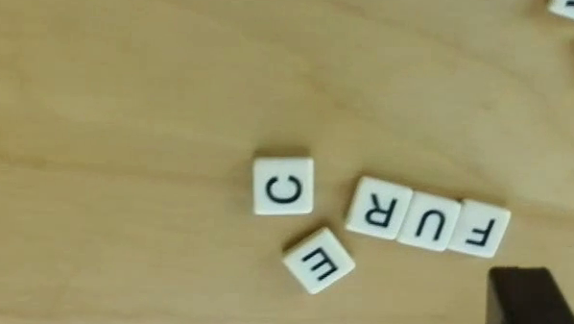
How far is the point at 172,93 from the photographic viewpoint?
0.719 ft

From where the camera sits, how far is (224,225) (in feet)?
0.770

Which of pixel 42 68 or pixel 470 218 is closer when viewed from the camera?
pixel 42 68

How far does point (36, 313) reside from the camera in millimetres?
241

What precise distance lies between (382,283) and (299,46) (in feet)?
0.289

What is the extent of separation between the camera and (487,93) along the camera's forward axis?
22.6cm

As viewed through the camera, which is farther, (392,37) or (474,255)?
(474,255)

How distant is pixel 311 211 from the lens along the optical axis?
23.5 cm

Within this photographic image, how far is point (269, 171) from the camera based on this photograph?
0.743ft

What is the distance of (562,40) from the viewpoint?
0.222 metres

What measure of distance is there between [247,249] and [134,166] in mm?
44

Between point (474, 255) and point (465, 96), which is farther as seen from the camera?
point (474, 255)

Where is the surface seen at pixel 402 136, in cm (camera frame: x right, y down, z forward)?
(3.8, -0.9, 22.9)

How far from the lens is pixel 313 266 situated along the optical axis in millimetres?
239

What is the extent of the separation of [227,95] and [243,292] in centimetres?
6.9

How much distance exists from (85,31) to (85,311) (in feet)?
0.298

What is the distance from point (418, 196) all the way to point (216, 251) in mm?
69

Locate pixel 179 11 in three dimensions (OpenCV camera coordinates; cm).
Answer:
(-2.9, -4.2, 21.1)

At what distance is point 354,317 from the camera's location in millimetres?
251

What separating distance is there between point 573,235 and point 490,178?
0.141 feet

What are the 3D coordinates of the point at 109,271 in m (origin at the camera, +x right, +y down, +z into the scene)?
(-0.056, 0.036, 0.237)
